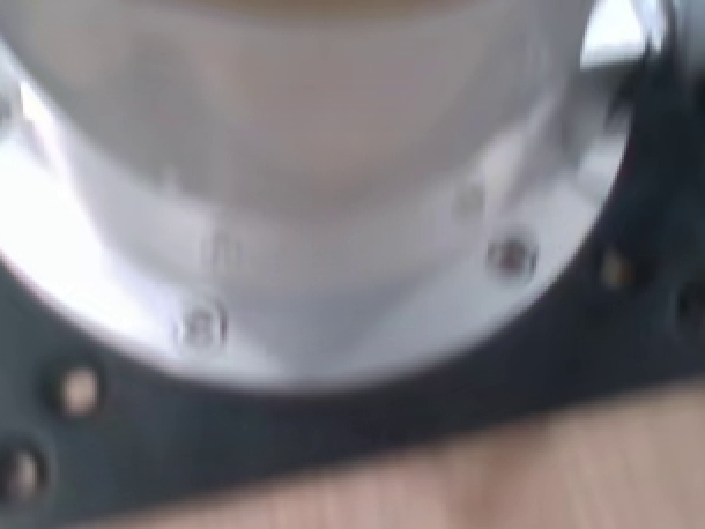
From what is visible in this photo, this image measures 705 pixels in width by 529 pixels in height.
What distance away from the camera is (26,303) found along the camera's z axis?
0.24 metres

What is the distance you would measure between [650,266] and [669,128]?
0.03m

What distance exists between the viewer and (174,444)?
0.770 feet

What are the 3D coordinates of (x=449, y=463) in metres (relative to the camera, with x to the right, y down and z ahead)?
(0.017, 0.035, 0.246)

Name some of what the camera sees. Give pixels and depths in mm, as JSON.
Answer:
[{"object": "black base plate", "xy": [370, 430], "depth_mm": 228}]

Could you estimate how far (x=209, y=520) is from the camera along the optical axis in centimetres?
24.1

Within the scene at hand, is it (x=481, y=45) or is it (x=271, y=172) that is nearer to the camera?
(x=481, y=45)

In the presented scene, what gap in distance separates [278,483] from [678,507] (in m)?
0.07

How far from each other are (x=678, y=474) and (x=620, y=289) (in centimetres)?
3.4

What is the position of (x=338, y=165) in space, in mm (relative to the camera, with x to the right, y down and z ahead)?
(-1, -10, 146)

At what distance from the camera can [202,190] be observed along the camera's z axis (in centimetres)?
15.8

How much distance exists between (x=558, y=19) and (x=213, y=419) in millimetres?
120

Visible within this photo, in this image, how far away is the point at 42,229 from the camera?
238 mm

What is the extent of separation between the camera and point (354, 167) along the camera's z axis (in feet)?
0.48

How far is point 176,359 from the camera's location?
9.03 inches

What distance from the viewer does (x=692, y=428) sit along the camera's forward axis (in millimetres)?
250

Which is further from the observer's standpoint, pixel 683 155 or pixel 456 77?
pixel 683 155

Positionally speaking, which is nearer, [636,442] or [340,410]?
[340,410]
